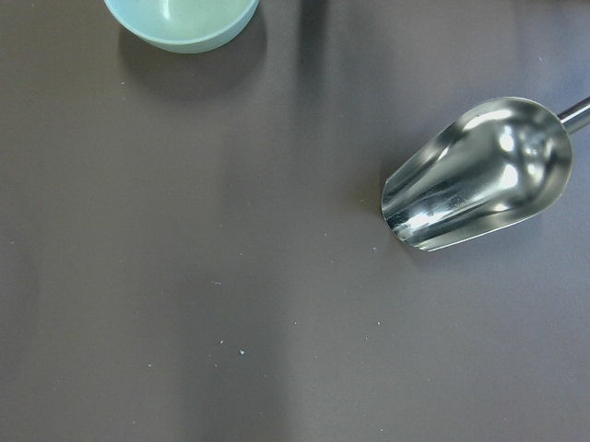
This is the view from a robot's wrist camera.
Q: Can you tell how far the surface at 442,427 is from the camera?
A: 354 millimeters
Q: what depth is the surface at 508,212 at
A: 344 millimeters
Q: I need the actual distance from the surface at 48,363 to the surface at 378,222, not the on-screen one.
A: 310 millimeters
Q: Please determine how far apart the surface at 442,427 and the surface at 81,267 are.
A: 336 millimeters
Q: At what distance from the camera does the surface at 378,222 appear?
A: 370 millimeters
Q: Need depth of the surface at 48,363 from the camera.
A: 366 millimeters
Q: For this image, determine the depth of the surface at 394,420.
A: 356 millimeters
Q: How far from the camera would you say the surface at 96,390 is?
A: 363 millimeters
